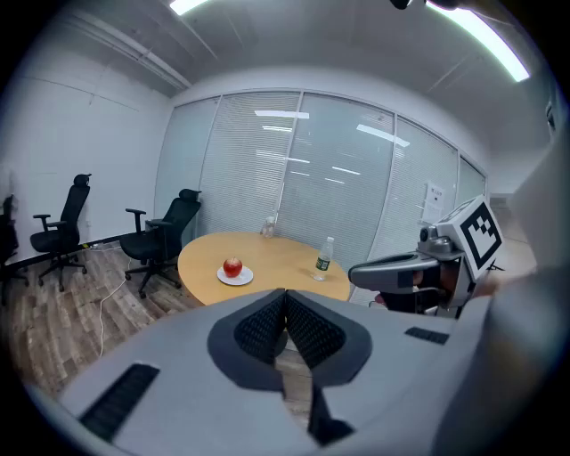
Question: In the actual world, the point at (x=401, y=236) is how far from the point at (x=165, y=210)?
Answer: 3.257 metres

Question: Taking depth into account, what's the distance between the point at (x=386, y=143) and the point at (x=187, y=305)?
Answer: 2.587 metres

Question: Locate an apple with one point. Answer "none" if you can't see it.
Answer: (x=232, y=266)

